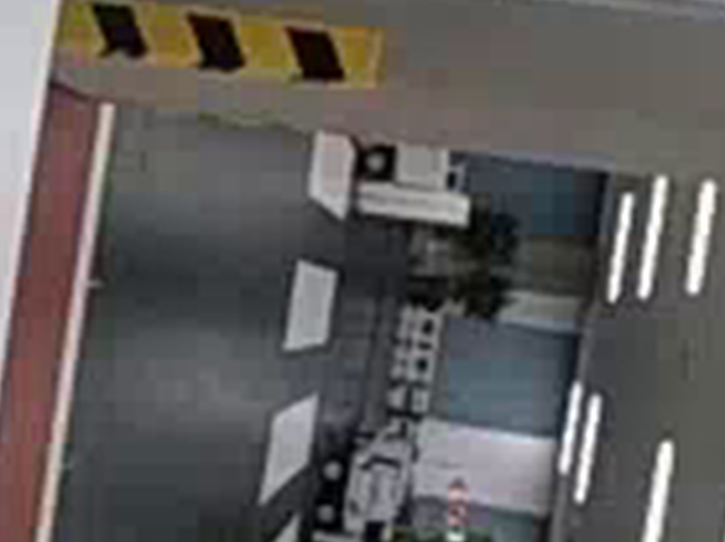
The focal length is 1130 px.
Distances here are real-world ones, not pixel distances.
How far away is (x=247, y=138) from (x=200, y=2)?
2845 millimetres

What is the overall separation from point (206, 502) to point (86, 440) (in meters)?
1.82

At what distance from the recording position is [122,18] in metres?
2.10

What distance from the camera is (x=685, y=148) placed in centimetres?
233.2

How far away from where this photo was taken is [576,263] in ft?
45.20

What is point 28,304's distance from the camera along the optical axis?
2767mm

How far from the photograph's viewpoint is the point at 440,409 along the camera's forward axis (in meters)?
13.83

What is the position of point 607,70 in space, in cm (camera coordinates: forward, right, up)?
(201.0, 42.5, 35.0)

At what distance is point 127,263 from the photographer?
3.52 m

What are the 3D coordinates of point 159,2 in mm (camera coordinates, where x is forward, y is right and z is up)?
(2085, -377, 495)

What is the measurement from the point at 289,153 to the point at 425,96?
3.77m

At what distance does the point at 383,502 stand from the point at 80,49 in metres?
7.67

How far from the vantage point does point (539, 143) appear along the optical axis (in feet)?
8.29

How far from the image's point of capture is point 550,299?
1379.0 centimetres

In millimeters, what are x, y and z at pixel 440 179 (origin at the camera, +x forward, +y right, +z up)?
(9167, 616, 729)

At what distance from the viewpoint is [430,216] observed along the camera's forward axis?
29.944ft
